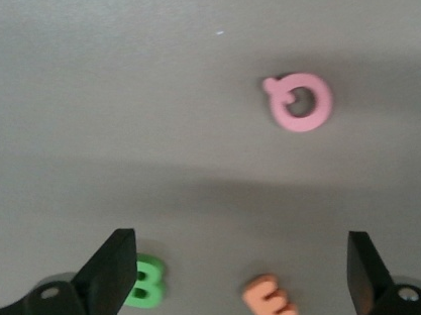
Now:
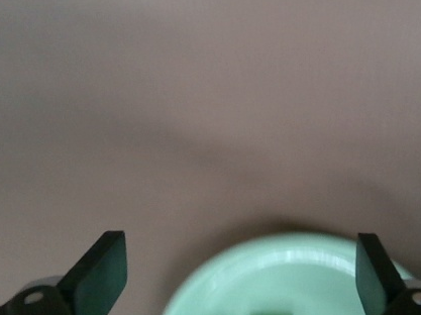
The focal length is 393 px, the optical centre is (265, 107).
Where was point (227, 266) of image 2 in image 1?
out of view
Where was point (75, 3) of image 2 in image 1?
out of view
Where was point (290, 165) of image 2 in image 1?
out of view
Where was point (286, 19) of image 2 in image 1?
out of view
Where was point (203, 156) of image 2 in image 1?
out of view
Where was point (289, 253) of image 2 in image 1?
out of view
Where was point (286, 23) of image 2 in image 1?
out of view
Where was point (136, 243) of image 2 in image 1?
out of view
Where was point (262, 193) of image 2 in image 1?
out of view
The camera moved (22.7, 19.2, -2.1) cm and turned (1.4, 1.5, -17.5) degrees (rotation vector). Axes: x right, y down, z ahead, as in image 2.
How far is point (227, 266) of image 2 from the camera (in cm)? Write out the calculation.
Same point in image 1: out of view, so can't triangulate
Depth by eye ≈ 26.0 cm
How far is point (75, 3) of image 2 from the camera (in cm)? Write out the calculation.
Same point in image 1: out of view, so can't triangulate
Depth by eye ≈ 25.6 cm
